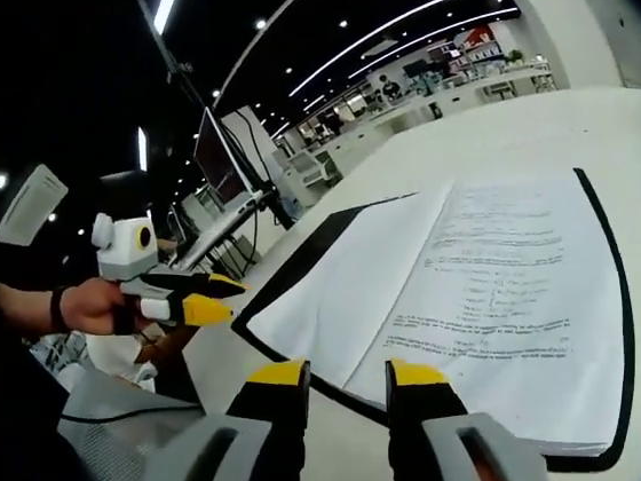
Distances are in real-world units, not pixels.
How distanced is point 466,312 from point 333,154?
9.553ft

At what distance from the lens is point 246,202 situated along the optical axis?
51.5cm

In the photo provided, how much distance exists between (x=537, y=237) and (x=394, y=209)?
0.772 ft

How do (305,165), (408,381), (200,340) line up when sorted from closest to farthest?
1. (408,381)
2. (200,340)
3. (305,165)

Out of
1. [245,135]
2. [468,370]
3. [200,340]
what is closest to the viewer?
[468,370]

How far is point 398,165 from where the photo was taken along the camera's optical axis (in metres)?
0.575

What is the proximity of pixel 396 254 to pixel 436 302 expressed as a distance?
0.096m

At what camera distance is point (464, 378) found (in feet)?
0.346

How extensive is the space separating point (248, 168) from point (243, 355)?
0.516 meters

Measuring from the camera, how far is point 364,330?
0.634 ft

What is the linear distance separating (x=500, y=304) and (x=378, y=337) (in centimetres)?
9.8

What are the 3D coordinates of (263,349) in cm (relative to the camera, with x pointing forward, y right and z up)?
(27.1, -7.2, -13.3)

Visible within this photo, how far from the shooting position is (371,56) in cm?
443.3

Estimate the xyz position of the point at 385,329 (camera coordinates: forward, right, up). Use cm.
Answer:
(18.0, 5.1, -7.1)

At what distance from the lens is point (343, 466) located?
0.106 metres

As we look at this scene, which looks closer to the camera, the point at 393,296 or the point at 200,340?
the point at 393,296

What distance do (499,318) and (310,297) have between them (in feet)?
0.727

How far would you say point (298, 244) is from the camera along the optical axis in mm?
514

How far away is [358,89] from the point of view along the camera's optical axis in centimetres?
472.9

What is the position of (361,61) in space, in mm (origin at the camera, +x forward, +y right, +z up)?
(4530, 832, 4280)

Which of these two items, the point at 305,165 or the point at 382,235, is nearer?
the point at 382,235

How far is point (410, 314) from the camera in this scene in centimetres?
17.6
